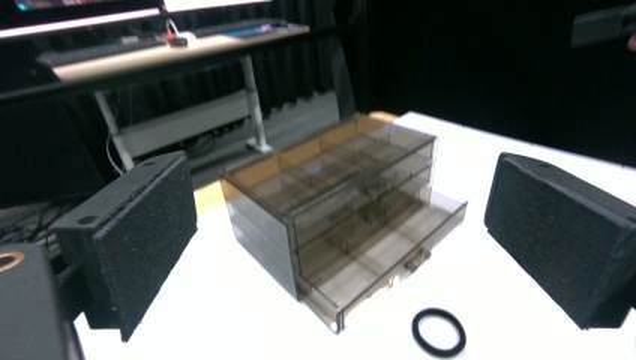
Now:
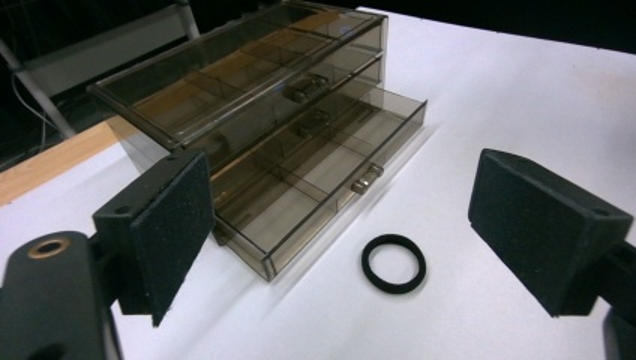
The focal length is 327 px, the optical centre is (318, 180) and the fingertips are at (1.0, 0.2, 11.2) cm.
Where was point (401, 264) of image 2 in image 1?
[445, 333]
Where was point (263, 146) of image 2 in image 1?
[340, 227]
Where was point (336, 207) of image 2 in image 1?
[392, 281]
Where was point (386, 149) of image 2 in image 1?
[433, 237]
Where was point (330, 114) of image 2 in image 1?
[390, 206]
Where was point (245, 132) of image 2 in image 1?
[330, 216]
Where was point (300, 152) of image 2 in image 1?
[364, 233]
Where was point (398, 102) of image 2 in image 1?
[443, 201]
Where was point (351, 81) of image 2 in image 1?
[408, 182]
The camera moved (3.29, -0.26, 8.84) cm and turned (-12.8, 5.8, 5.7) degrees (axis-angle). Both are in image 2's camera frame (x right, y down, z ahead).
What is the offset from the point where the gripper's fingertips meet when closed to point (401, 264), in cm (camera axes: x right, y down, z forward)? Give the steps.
Match in image 1: (445, 333)
Lens distortion: small
Corrected for the turn = (445, 333) rotated by (12.8, -5.8, -5.7) degrees = (411, 238)
Parallax in y = 238 − 264 = -26 px
Pixels from centre = 238 − 180 = 58 px
Depth = (focal length × move down − pixels from centre × move ahead) ÷ parallax = (327 × (-0.26) − 58 × 8.84) ÷ (-26) = (-85.02 − 512.72) ÷ (-26) = -597.74 ÷ (-26) = 23.0 cm
Right of the camera = (x − centre x) × depth ÷ focal length = (401 − 318) × 23.0 ÷ 327 = 5.8 cm
Down from the camera = (y − centre y) × depth ÷ focal length = (264 − 180) × 23.0 ÷ 327 = 5.9 cm
From the fingertips = (right, down, depth) − fingertips = (5.8, 5.9, 23.0) − (1.0, 0.2, 11.2) = (4.8, 5.7, 11.8) cm
Would closing now pinch that exact spot? no
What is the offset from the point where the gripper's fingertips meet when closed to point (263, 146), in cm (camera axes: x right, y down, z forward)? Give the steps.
Match in image 1: (340, 227)
Lens distortion: small
Corrected for the turn = (340, 227) rotated by (12.8, -5.8, -5.7) degrees = (308, 153)
Parallax in x = 308 − 263 = 45 px
Pixels from centre = 308 − 318 = -10 px
Depth = (focal length × move right − pixels from centre × move ahead) ÷ parallax = (327 × 3.29 − (-10) × 8.84) ÷ 45 = (1075.83 − (-88.4)) ÷ 45 = 1164.23 ÷ 45 = 25.9 cm
Right of the camera = (x − centre x) × depth ÷ focal length = (263 − 318) × 25.9 ÷ 327 = -4.4 cm
Down from the camera = (y − centre y) × depth ÷ focal length = (146 − 180) × 25.9 ÷ 327 = -2.7 cm
From the fingertips = (right, down, depth) − fingertips = (-4.4, -2.7, 25.9) − (1.0, 0.2, 11.2) = (-5.4, -2.9, 14.7) cm
Would closing now pinch that exact spot? no
